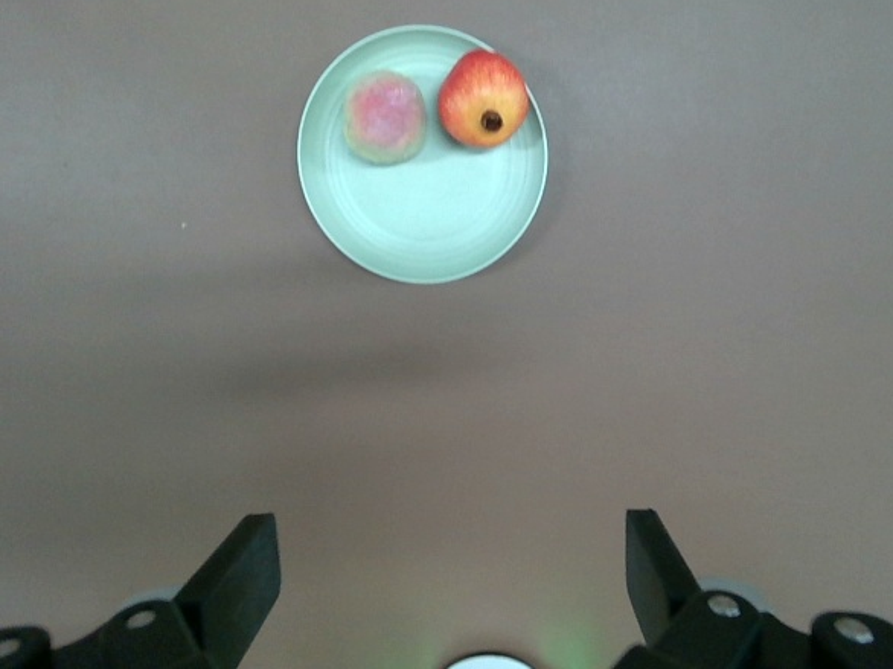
I need to center on the green plate near (432, 218). Shift left or right? Reply in plain English.
Left!
How far does the green plate near (432, 218) lie from the point of view of this shot? Reply in plain English.
Maybe 557 millimeters.
In the eye-in-hand camera, how far vertically is the green plate near (432, 218) from the gripper's approach line? Reply in plain English.
A correction of 95 millimeters up.
